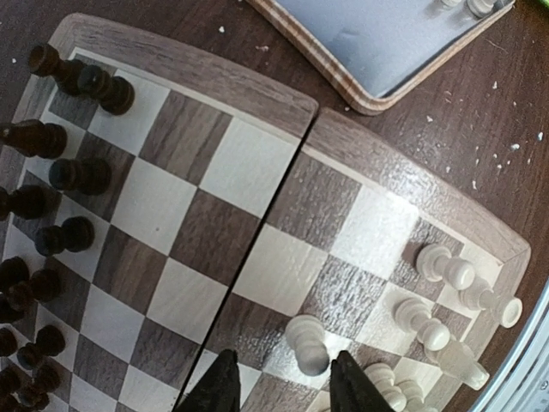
**From where the camera stands, is the point at (310, 221) or the point at (479, 78) closer?**
The point at (310, 221)

**Less than 300 mm from the camera: is that where the point at (125, 391) is? Write 1 for yes and 0 for no.**
1

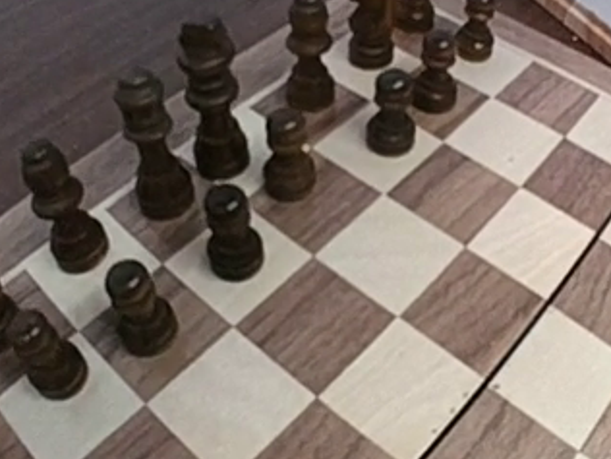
**From where the camera stands, is the point at (151, 95) or the point at (581, 86) closer?**
The point at (151, 95)

**Less than 80 mm from the camera: is that where the point at (176, 372) is? Write 1 for yes and 0 for no.**
0

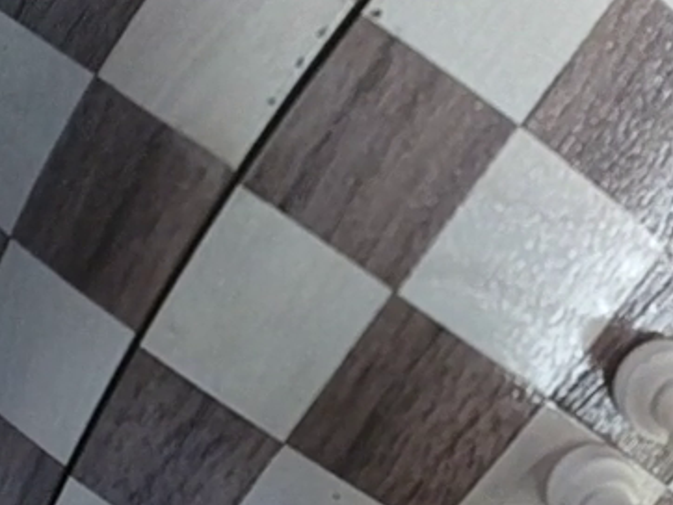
**Less than 200 mm from the camera: is that where the point at (363, 236) is? Write 1 for yes and 0 for no.**
1

